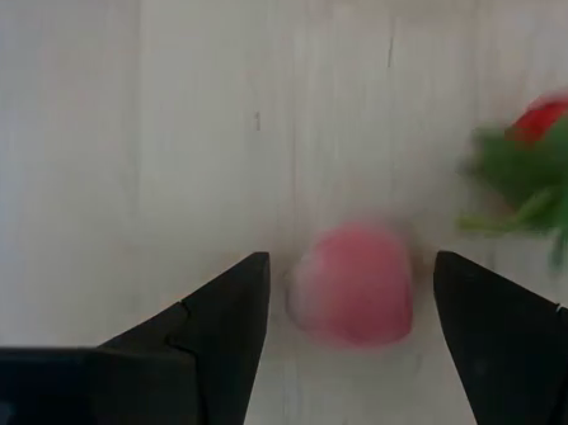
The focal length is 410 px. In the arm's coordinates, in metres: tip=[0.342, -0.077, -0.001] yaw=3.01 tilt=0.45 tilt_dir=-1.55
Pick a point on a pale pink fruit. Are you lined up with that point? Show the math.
Pale pink fruit: at (353, 301)
Where the gripper would land: (342, 272)
Error right in the image ≈ 0.002 m
Error up in the image ≈ -0.005 m
Image right, in the arm's axes = (cos(yaw), sin(yaw)) = (cos(3.01), sin(3.01)) = (-0.991, 0.131)
Image up, in the arm's axes = (-sin(yaw), cos(yaw)) = (-0.131, -0.991)
Move = error right × image right + error up × image up = 0.002 × (-0.991, 0.131) + (-0.005) × (-0.131, -0.991) = (-0.001, 0.005) m
New position = tip + move = (0.342, -0.077) + (-0.001, 0.005) = (0.341, -0.072) m
Distance to move = √((-0.001)² + 0.005²) = 0.005 m
Lined up (within 0.02 m)? 0.005 < 0.02, so yes
